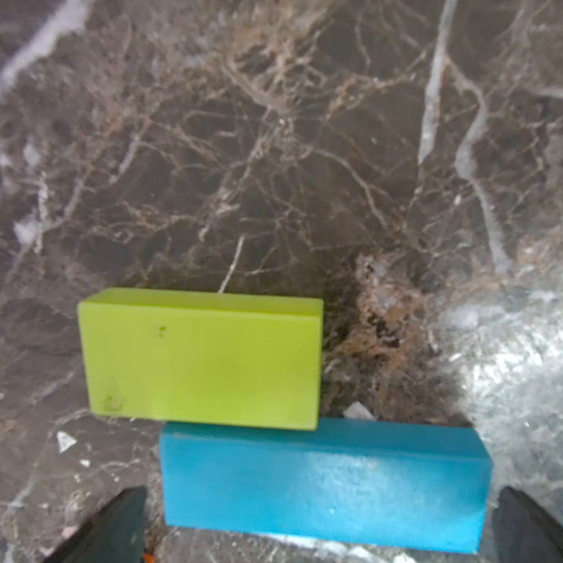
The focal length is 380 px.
Question: what correction lines the end effector up with the lime green block seen at x=190, y=357? horizontal and vertical
A. left 33 mm, down 32 mm
B. right 33 mm, down 32 mm
C. right 33 mm, up 32 mm
D. left 33 mm, up 32 mm
Answer: D

Question: Horizontally speaking, is the teal blue block seen at x=389, y=484 right of the tool tip?
A. Yes
B. No
Answer: A

Question: By how much should the gripper move forward to bring its tips level with the lime green block seen at x=190, y=357?
Answer: 17 mm

Question: How much reach is still needed along the approach axis to get level with the teal blue block seen at x=389, y=484?
Answer: 8 mm

